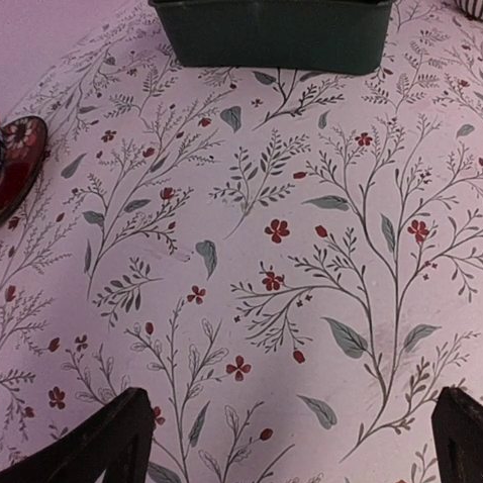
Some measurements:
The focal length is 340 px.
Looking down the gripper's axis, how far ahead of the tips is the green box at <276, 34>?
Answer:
26.1 cm.
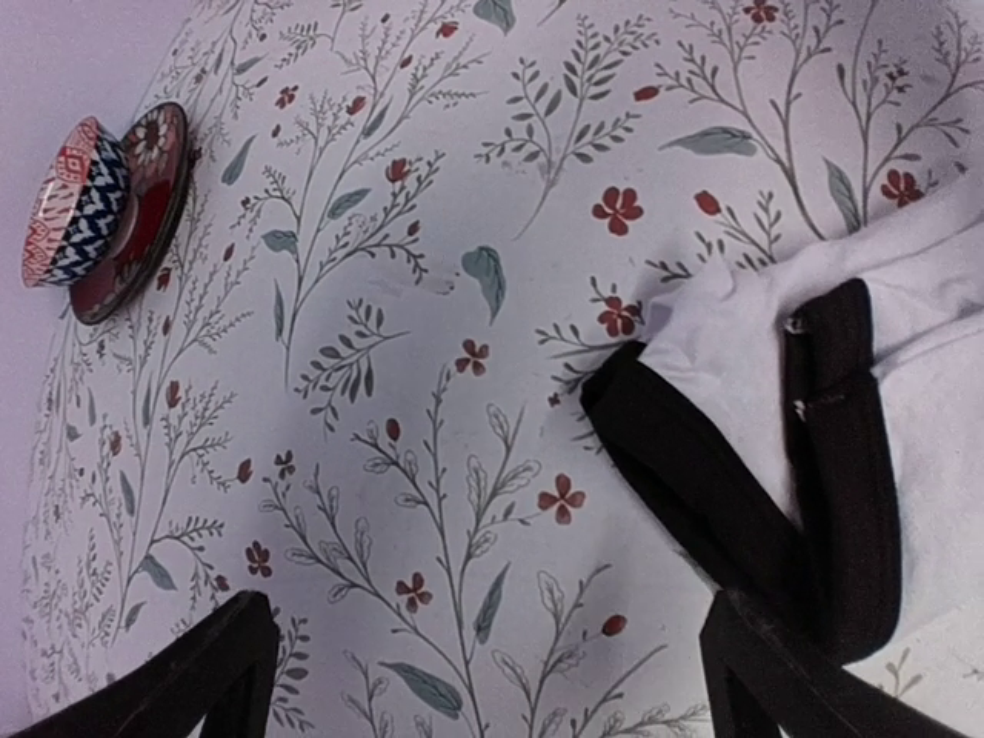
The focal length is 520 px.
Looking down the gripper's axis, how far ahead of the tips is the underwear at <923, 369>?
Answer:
2.4 cm.
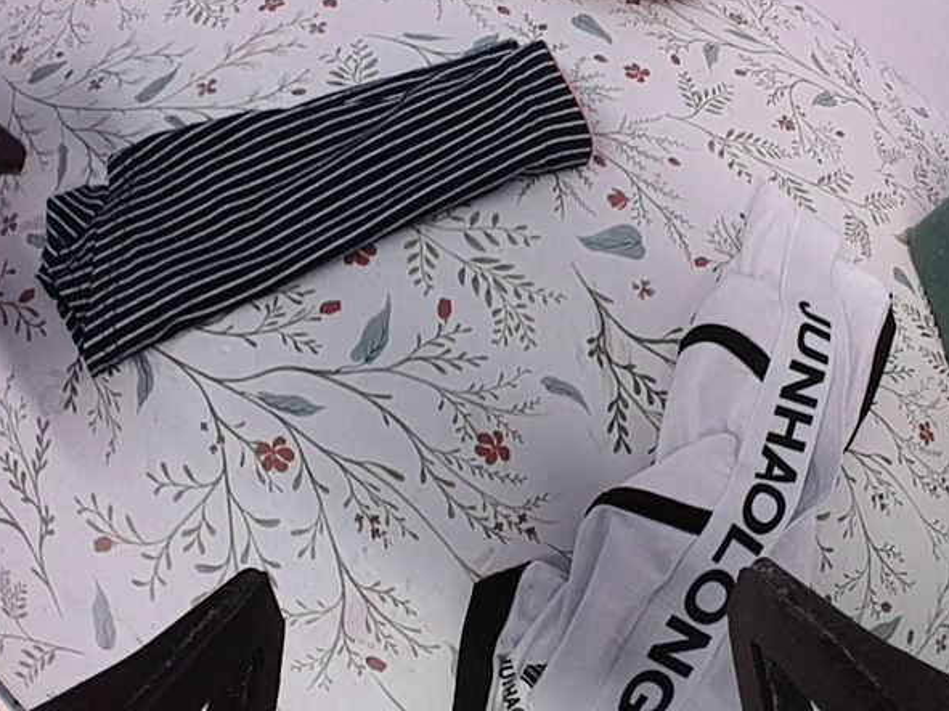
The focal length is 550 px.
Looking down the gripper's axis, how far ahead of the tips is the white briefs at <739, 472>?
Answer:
8.5 cm.
